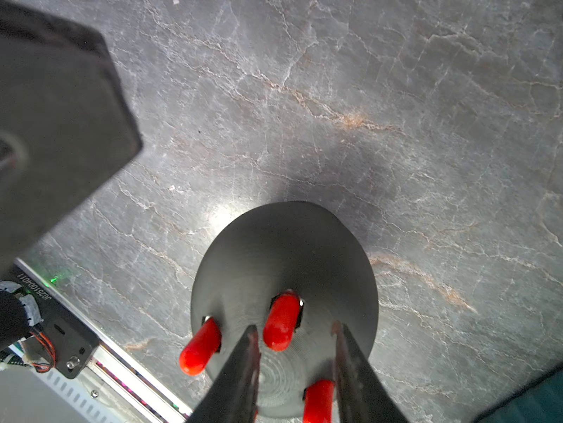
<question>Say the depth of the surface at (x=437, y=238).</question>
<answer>18.9cm.</answer>
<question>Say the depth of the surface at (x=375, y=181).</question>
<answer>19.0cm.</answer>
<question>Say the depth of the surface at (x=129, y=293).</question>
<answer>27.1cm.</answer>
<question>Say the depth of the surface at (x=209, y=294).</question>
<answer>12.2cm.</answer>
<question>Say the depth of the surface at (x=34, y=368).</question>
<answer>31.1cm.</answer>
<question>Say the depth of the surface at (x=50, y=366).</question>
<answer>30.6cm.</answer>
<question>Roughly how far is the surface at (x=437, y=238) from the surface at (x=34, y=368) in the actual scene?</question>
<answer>47.4cm.</answer>
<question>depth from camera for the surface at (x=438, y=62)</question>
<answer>16.3cm.</answer>
